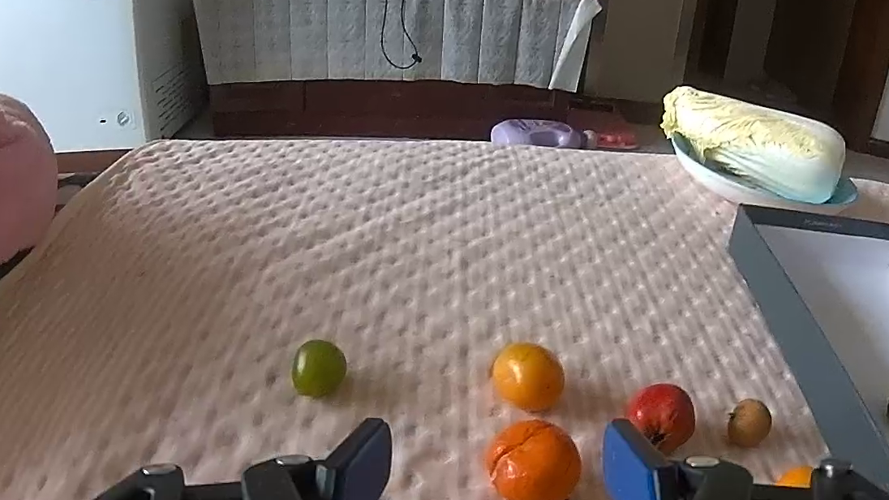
Of the lone green fruit @ [319, 367] and the napa cabbage @ [756, 152], the one farther from the camera is the napa cabbage.
The lone green fruit @ [319, 367] measures 3cm across.
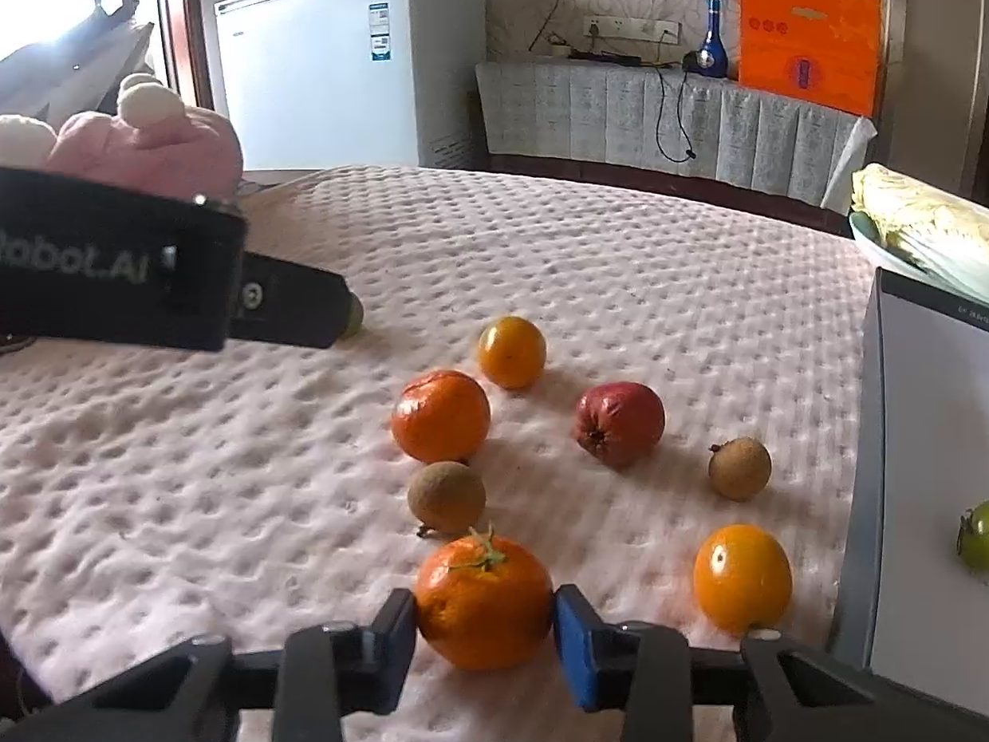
Of the stemmed orange mandarin @ [482, 600] and the dark red fruit @ [620, 423], the one farther from the camera is the dark red fruit.
The stemmed orange mandarin @ [482, 600] measures 4cm across.
